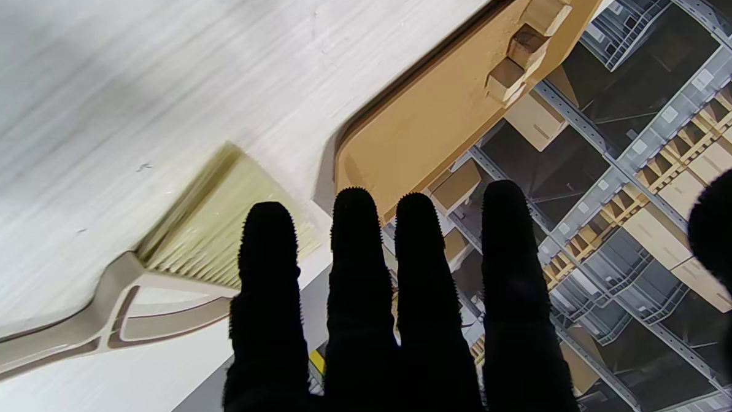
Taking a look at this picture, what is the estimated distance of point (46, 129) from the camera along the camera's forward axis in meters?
0.108

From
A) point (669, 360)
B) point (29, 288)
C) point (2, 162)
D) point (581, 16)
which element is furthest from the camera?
point (669, 360)

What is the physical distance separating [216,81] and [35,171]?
68 millimetres

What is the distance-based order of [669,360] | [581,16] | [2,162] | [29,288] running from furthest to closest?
[669,360], [581,16], [29,288], [2,162]

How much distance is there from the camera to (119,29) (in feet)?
0.337

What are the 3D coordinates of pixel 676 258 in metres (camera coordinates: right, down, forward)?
(0.490, 0.084, 0.510)

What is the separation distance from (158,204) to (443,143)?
0.300m

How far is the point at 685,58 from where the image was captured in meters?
0.511

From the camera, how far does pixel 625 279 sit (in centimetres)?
53.0

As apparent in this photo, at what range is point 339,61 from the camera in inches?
6.92

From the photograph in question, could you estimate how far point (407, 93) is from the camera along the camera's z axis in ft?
0.744

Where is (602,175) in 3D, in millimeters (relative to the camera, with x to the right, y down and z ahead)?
(399, -51, 552)

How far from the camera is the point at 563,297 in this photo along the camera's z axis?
1.815 ft

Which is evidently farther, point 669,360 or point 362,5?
point 669,360

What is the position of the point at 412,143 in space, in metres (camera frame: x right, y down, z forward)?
(0.045, -0.059, 0.317)

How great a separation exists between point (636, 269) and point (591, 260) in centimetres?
6.6

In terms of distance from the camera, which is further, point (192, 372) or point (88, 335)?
point (192, 372)

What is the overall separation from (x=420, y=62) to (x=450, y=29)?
0.095 feet

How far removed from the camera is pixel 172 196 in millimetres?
162

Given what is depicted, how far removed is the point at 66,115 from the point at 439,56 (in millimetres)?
204

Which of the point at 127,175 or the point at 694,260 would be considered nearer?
the point at 127,175

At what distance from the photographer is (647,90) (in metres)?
0.531

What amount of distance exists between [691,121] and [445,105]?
0.487m
